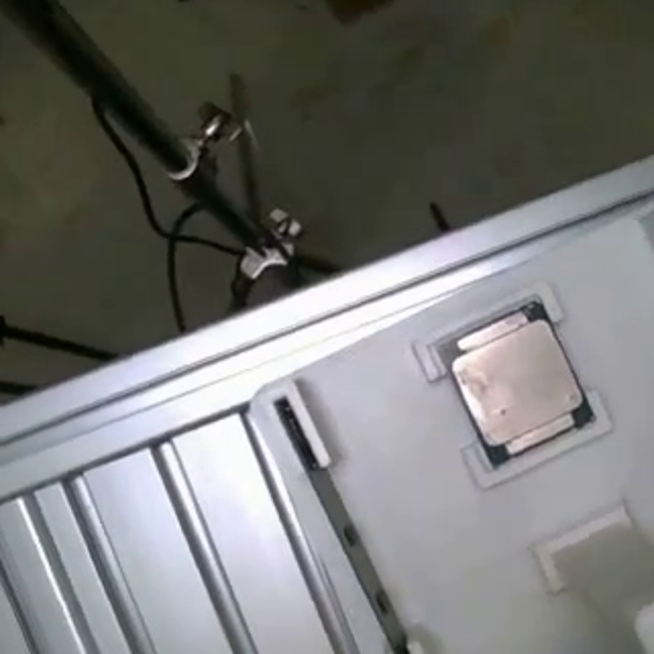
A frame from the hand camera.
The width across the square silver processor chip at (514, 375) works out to 43 mm.
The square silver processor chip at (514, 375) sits 310 mm from the camera.
